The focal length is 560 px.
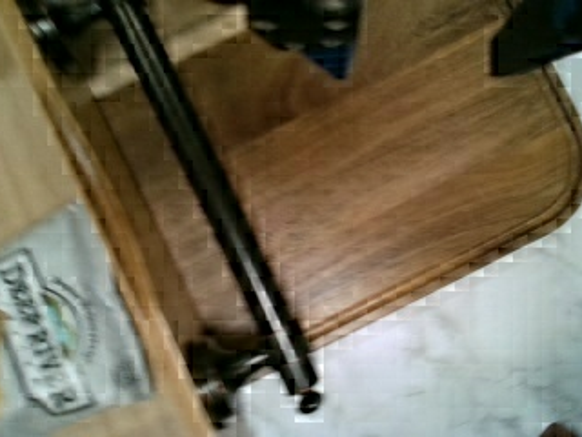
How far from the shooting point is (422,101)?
0.388 meters

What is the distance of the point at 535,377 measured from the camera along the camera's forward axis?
39.3 cm

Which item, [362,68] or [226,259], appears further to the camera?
[362,68]

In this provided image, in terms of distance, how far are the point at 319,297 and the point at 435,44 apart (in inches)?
7.67

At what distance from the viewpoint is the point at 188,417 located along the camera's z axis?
0.289 metres

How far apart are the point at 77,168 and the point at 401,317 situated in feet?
0.767

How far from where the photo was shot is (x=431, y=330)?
0.395m

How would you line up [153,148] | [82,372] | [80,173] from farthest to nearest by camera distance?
[153,148], [82,372], [80,173]

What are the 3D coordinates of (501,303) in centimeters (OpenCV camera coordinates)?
(14.9, 6.0, 39.5)

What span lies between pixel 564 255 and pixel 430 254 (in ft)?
0.328

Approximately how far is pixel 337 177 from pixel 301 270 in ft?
0.225

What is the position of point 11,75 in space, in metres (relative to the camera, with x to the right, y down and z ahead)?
(-0.183, -0.094, 0.376)

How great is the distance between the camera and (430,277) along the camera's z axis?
383 millimetres

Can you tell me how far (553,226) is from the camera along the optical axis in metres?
0.384

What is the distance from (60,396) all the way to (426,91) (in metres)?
0.302

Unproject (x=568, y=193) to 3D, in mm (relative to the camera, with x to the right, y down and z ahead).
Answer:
(194, -17, 388)

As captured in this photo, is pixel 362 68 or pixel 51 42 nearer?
pixel 51 42

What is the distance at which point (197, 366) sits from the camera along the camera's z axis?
0.973ft

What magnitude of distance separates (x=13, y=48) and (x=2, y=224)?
0.126m

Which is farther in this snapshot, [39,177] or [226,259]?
[39,177]

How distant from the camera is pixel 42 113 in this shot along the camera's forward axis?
0.292 meters

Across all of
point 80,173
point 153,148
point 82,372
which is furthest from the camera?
point 153,148

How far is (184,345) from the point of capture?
30.6cm
